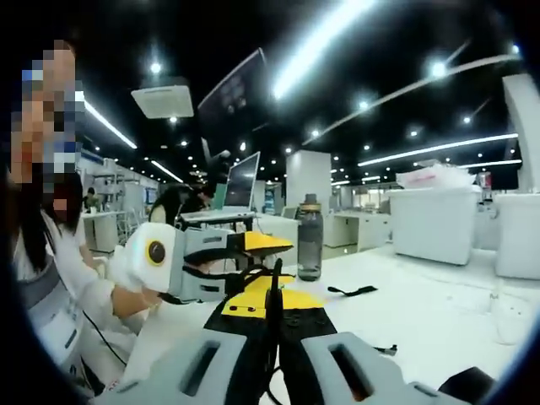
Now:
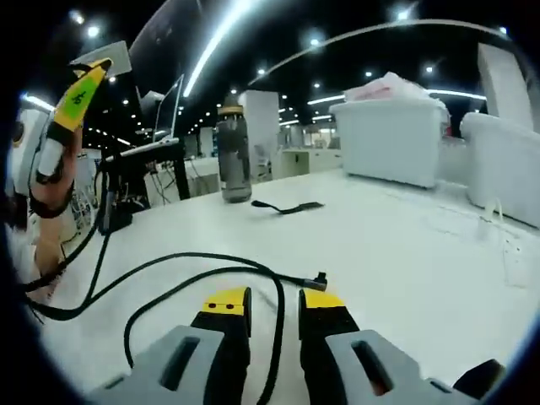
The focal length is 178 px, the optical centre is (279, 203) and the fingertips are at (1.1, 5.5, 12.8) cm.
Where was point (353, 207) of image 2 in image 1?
[398, 291]
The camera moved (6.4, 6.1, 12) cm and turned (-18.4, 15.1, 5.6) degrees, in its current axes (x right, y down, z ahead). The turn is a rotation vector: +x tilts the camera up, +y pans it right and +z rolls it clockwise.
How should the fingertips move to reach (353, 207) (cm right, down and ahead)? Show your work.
Same point in image 1: (398, 291)
Lens distortion: too large to triangulate
Estimated depth ≈ 33.1 cm
Right of the camera ≈ 14.6 cm
Down from the camera ≈ 0.7 cm
Offset = (right, down, depth) − fingertips = (14.6, 0.7, 33.1) − (1.1, 5.5, 12.8) = (13.5, -4.8, 20.3) cm
Would closing now pinch that exact spot? no
